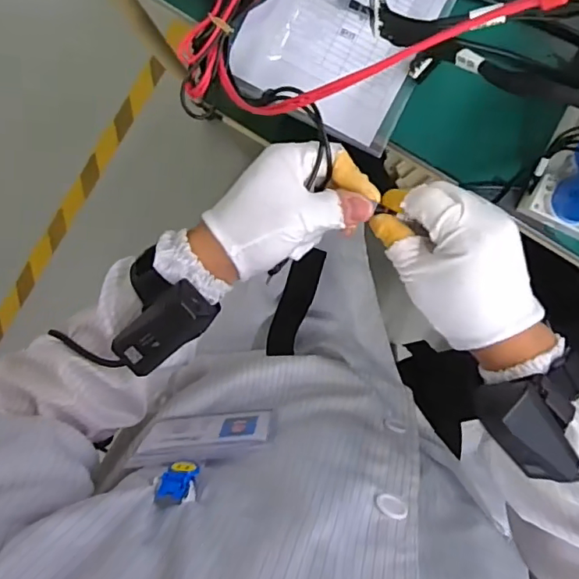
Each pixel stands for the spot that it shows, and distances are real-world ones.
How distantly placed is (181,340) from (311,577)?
0.167 m

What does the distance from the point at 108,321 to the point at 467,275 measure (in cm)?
24.2

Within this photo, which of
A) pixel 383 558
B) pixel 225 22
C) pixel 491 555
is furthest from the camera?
pixel 225 22

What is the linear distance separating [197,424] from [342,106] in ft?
0.978

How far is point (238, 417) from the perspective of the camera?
0.393 m

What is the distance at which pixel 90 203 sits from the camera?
4.095 ft

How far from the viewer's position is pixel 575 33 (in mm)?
461

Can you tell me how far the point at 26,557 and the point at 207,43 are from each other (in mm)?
396

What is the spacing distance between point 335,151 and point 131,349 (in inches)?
7.51

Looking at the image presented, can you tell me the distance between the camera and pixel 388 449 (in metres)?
0.394

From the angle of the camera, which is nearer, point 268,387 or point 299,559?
point 299,559

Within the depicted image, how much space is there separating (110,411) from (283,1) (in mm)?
369

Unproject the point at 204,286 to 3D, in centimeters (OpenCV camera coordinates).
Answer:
(-5.9, -0.2, 36.6)

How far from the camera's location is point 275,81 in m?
0.467

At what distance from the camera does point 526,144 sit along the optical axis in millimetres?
479

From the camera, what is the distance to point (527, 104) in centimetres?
47.3

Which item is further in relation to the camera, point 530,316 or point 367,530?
point 530,316

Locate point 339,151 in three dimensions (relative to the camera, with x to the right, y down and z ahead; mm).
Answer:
(34, -94, 356)

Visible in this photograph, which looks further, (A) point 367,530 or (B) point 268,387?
(B) point 268,387

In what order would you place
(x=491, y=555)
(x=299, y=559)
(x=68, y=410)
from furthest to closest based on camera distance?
1. (x=68, y=410)
2. (x=491, y=555)
3. (x=299, y=559)

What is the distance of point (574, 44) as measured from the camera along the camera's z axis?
0.463 meters

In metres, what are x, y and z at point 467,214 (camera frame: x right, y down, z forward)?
(0.109, -0.046, 0.320)

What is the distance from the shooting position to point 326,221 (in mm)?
350
